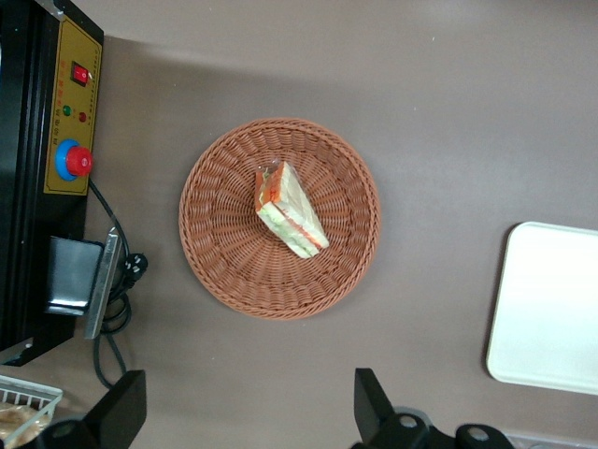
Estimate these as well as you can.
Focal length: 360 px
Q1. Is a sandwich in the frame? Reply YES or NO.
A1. YES.

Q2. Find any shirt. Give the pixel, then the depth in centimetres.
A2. Shirt not found.

